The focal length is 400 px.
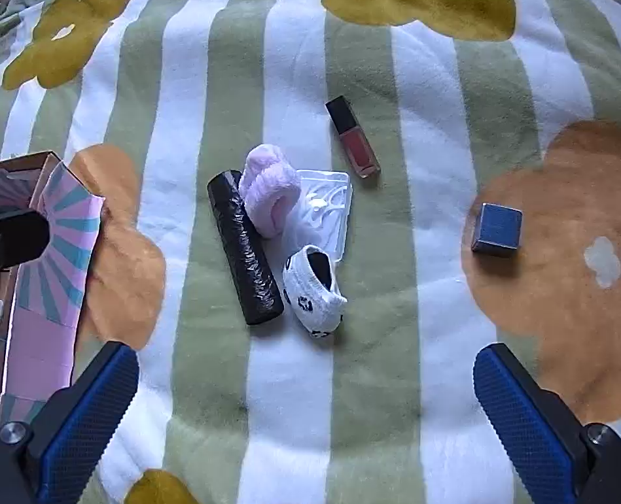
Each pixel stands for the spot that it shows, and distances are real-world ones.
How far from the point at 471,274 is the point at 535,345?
0.283 ft

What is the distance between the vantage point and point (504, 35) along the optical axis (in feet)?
1.200

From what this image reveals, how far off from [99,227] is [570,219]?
485 millimetres

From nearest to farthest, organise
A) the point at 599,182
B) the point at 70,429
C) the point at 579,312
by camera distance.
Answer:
the point at 70,429 → the point at 579,312 → the point at 599,182

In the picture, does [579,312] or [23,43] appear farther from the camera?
[23,43]

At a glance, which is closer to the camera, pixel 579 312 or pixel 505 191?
pixel 579 312

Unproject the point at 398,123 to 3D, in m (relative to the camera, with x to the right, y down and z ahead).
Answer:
(0.088, -0.127, 0.376)

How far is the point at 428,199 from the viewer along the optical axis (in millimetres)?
360

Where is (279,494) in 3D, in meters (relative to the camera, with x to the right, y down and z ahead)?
(-0.023, 0.189, 0.270)

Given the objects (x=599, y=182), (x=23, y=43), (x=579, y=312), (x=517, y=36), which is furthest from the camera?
(x=23, y=43)

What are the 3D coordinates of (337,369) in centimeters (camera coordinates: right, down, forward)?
(2.2, 9.7, 32.3)

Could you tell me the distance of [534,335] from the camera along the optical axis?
29.5 cm

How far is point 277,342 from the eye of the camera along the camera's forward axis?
0.337 meters

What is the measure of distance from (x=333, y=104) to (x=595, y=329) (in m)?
0.328

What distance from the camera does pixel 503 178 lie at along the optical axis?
348 millimetres

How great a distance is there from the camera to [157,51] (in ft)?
1.440

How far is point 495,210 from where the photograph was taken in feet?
1.043

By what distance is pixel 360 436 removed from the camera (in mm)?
301

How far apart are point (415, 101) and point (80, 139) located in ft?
1.345

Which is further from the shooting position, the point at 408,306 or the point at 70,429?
the point at 408,306

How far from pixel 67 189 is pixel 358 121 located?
30.8 centimetres

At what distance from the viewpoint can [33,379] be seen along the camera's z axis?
28.6cm
